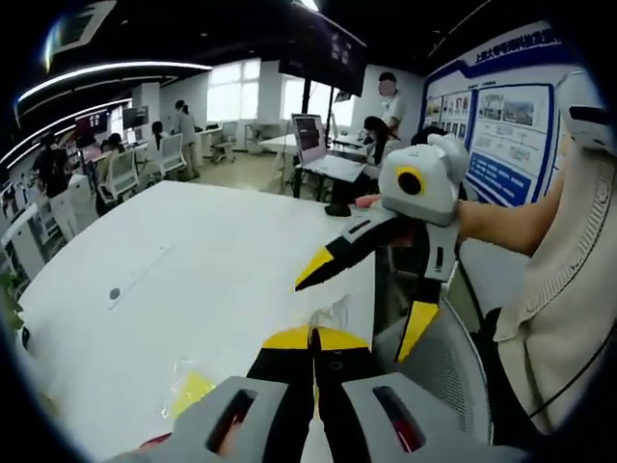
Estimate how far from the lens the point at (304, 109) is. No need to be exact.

87cm

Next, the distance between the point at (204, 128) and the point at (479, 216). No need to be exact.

529cm

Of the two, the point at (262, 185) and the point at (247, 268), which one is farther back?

the point at (262, 185)

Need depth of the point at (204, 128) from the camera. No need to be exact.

396cm

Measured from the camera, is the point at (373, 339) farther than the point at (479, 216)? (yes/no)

yes

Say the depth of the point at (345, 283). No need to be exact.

46cm

